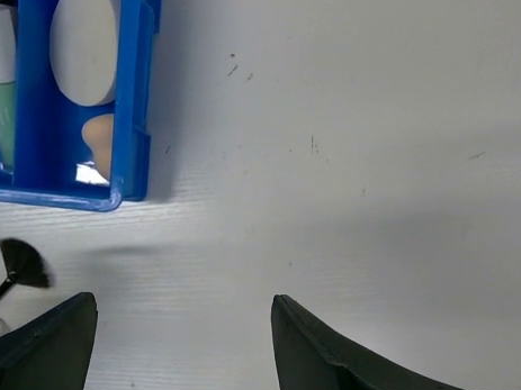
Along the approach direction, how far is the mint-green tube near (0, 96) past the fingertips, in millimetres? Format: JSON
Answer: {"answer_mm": 206}
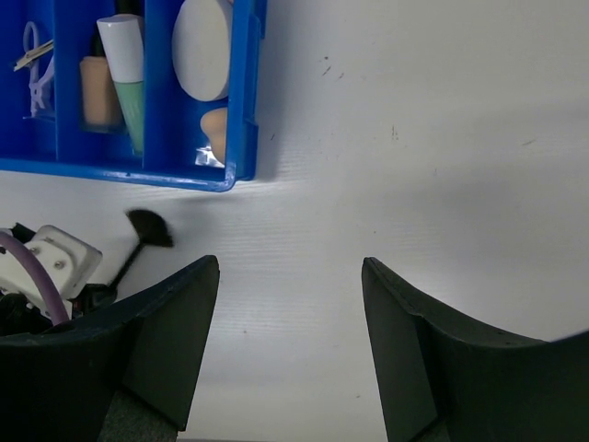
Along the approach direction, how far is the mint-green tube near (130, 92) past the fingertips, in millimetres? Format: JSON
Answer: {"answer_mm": 198}
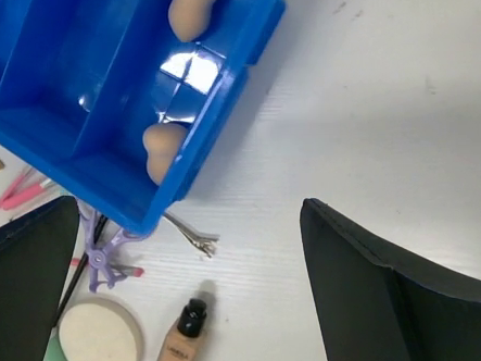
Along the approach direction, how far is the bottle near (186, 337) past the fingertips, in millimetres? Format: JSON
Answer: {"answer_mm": 34}
